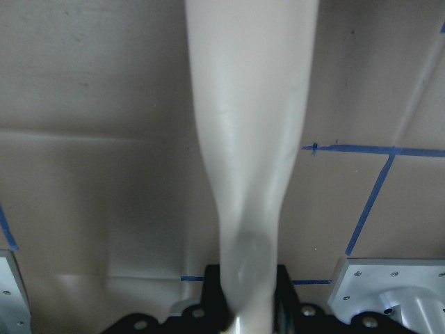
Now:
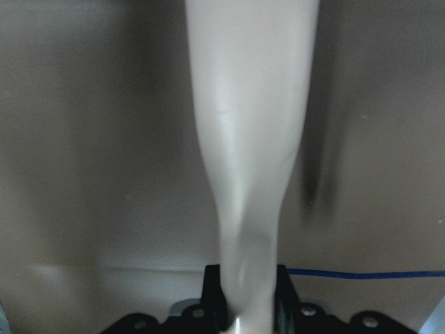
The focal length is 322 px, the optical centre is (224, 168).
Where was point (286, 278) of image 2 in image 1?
on the gripper
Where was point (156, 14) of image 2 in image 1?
[145, 128]
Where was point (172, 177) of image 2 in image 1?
[148, 214]
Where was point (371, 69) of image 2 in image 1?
hidden
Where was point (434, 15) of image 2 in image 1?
hidden
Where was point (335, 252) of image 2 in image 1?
hidden
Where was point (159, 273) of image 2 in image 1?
[134, 280]
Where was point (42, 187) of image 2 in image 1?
[59, 220]
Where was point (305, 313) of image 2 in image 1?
on the gripper
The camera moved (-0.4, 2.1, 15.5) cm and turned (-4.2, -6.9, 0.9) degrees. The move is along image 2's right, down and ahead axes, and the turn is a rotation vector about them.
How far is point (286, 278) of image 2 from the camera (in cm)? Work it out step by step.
Same point in image 1: it moves with the camera, so can't triangulate
Estimated depth: about 14.1 cm
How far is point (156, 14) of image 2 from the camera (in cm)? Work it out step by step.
Same point in image 1: (145, 128)
Lens distortion: small
Without the rotation = (145, 128) rotated by (4.2, 6.9, -0.9) degrees = (184, 106)
Disparity in y = 106 - 14 = 92 px
Pixels from centre = 106 - 168 = -62 px
Depth = (focal length * move down - pixels from centre * move ahead) / disparity = (322 * 2.1 - (-62) * 15.5) / 92 = (676.2 - (-961)) / 92 = 1637.2 / 92 = 17.8 cm
